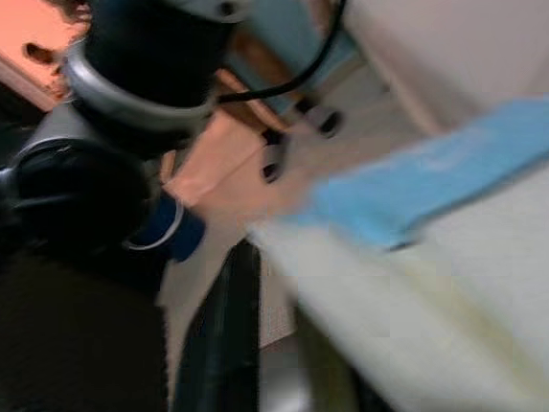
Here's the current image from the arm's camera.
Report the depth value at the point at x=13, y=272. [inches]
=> approx. 4.3 inches
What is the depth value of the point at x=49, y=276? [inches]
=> approx. 4.5 inches
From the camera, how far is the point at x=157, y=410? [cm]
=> approx. 10.0 centimetres
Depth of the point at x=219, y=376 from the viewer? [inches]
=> approx. 2.7 inches
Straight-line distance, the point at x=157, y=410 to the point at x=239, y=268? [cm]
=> approx. 4.6 centimetres
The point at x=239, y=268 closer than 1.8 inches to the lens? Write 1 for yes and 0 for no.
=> 0
